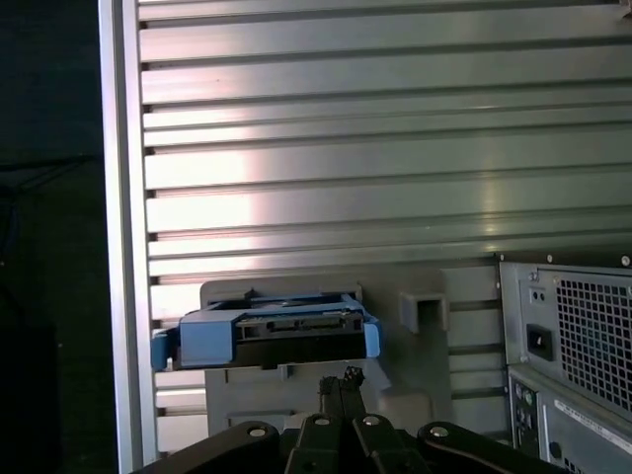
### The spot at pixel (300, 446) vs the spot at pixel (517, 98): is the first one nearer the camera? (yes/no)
yes

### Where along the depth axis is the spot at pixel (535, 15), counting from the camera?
35.9 cm

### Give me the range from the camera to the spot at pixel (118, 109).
35.9 cm

